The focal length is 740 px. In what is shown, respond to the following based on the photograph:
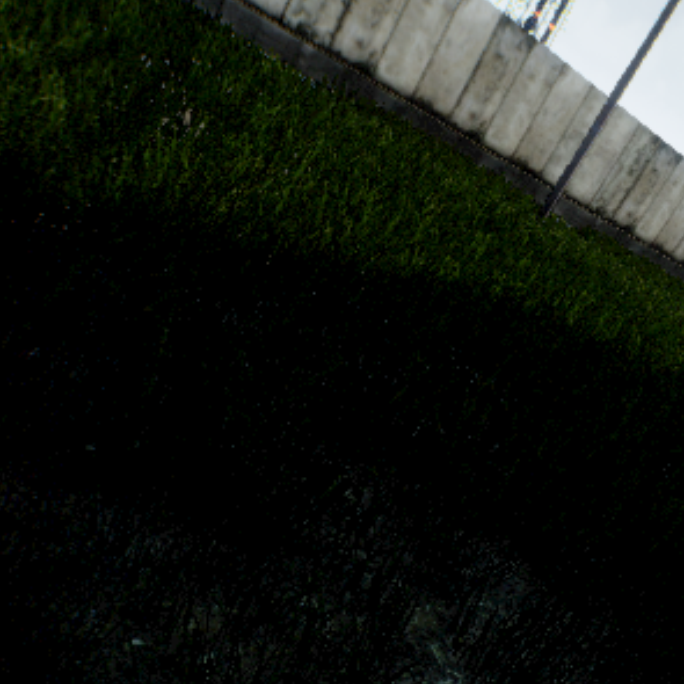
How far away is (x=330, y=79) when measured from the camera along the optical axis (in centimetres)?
1884

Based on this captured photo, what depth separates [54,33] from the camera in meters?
7.39

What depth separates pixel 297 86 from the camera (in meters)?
13.8

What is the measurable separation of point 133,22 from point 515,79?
12177 millimetres

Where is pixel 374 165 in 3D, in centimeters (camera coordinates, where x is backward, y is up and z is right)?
(-1082, 239, 57)

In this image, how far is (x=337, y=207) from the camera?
24.3 ft

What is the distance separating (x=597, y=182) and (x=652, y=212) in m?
3.00

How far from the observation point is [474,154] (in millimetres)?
21124

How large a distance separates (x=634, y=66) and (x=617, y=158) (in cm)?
709

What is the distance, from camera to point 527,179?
2216 cm

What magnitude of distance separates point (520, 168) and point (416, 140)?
17.7 feet

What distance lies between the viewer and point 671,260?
26124 millimetres

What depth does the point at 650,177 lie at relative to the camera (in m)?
23.8

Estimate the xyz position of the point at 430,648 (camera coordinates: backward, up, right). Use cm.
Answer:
(-297, -129, 38)

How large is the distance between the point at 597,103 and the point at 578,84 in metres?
0.94

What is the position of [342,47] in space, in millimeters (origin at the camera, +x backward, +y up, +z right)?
(-18583, 6698, 243)

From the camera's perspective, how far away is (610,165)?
23.0 m

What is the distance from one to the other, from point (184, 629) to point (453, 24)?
19159 millimetres
